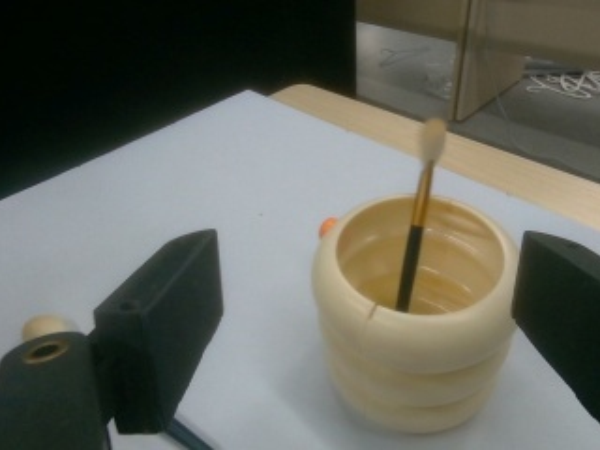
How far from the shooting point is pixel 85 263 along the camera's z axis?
35.6 cm

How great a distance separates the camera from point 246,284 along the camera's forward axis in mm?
317

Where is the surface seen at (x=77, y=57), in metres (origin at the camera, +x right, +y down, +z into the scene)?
(-0.348, -0.264, 0.662)

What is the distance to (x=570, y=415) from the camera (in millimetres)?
214

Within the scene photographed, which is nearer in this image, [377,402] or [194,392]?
[377,402]

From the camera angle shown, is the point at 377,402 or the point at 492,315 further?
the point at 377,402

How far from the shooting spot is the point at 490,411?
0.728 feet

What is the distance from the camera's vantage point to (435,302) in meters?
0.245

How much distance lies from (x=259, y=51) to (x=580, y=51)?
1.084m

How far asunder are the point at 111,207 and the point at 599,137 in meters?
1.844

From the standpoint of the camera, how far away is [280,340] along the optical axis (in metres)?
0.276

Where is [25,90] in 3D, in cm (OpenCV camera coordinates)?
(-40.5, -19.8, 62.8)

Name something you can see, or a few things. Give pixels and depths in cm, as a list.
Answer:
- brush (420, 220): 20.8 cm
- holder (413, 345): 15.8 cm

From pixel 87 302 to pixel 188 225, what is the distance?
0.102 m

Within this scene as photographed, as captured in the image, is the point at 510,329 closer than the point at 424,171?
Yes

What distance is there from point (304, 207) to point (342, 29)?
1002mm

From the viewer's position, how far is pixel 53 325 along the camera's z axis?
29.5 centimetres

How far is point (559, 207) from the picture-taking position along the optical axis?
36.5 cm
